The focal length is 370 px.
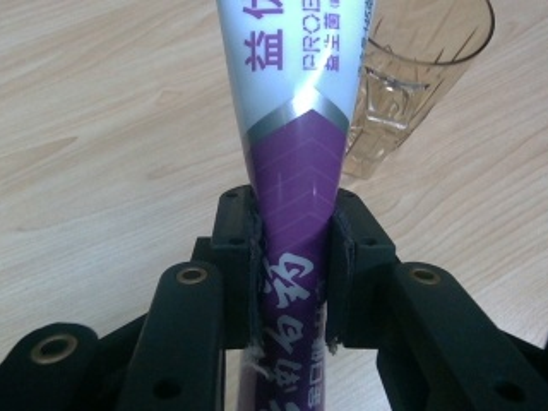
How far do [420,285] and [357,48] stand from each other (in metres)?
0.049

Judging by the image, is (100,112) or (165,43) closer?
(100,112)

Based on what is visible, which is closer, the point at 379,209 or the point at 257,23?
the point at 257,23

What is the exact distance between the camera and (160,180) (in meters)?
0.253

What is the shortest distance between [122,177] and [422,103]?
0.635ft

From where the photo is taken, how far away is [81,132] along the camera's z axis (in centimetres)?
26.2

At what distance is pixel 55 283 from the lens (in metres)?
0.222

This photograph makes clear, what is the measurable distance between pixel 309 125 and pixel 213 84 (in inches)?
9.02

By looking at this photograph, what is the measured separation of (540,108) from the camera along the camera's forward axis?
30.8 centimetres

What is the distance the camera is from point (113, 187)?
0.816ft

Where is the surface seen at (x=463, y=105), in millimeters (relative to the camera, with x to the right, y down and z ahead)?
(149, -79, 302)

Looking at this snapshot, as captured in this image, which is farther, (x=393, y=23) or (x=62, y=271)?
(x=393, y=23)

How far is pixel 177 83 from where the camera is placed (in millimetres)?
285

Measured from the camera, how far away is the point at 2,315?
0.694 feet

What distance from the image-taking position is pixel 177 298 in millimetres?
65

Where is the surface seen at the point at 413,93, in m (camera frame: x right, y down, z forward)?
(0.071, -0.057, 0.194)

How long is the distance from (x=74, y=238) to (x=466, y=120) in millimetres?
299

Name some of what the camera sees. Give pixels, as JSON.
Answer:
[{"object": "empty clear glass", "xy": [411, 77]}]
